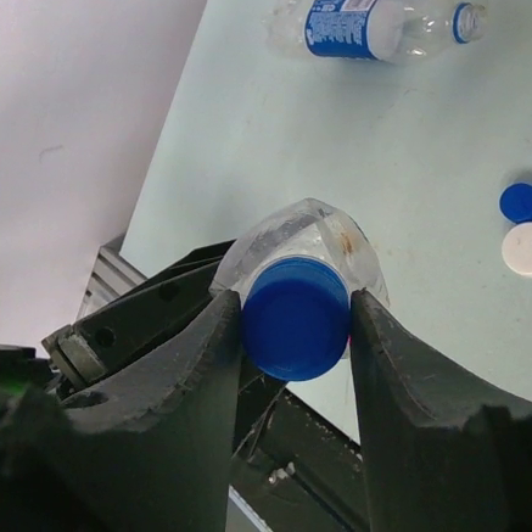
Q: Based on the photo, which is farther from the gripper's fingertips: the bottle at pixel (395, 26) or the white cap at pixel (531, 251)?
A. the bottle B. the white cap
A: A
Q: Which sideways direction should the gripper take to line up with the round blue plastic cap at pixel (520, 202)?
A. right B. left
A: A
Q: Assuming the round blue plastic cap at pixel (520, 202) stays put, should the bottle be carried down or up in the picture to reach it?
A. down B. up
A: A
